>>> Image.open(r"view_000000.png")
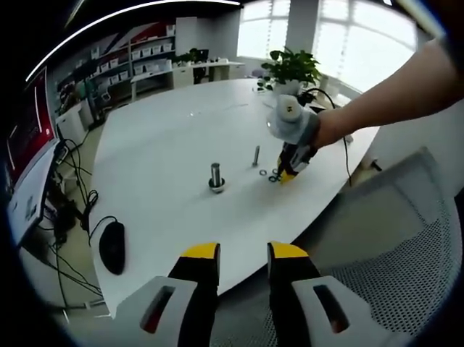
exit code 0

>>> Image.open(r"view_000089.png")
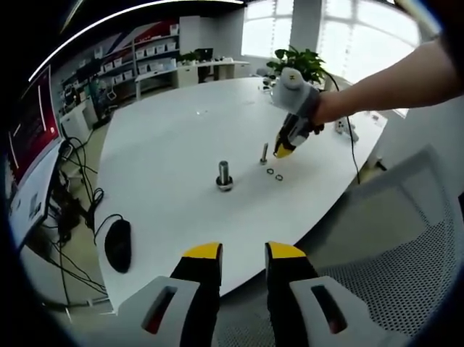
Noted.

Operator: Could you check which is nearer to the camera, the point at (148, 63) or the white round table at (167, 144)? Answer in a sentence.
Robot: In this photo, of the point at (148, 63) and the white round table at (167, 144), the one closer to the camera is the white round table at (167, 144).
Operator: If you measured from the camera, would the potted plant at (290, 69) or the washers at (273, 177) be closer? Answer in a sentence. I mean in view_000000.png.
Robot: The potted plant at (290, 69) and the washers at (273, 177) differ in depth, and the closer of them is the washers.
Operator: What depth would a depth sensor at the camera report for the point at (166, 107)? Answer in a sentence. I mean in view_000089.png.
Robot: The point at (166, 107) sits 67.6 centimeters from the camera.
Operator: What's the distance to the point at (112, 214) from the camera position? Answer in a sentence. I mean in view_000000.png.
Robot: The depth at the point at (112, 214) is 25.9 centimeters.
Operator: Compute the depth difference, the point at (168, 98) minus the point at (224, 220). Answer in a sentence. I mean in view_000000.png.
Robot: Relative to the point at (224, 220), the point at (168, 98) is further back by 49.5 centimeters.
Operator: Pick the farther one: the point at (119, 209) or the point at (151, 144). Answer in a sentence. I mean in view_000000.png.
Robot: Between the point at (151, 144) and the point at (119, 209), the one that lies farther from the camera is the point at (151, 144).
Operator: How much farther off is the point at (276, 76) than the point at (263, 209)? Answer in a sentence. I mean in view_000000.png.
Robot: The offset in depth of the point at (276, 76) relative to the point at (263, 209) is 53.1 centimeters.
